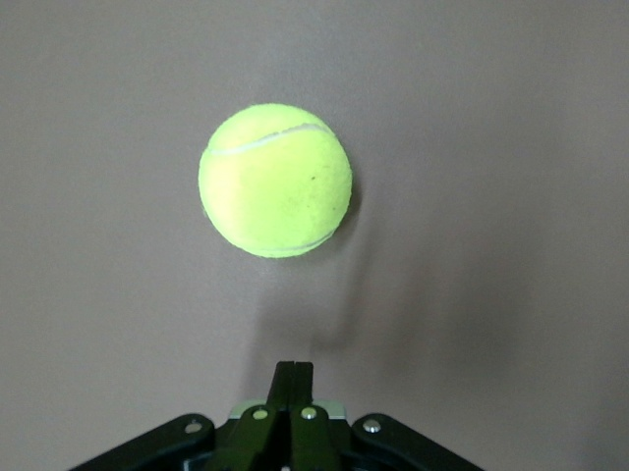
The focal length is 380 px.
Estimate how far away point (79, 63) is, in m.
0.209
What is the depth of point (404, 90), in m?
0.198
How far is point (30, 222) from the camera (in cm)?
21.5
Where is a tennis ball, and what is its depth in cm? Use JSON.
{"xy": [276, 172], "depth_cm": 14.6}
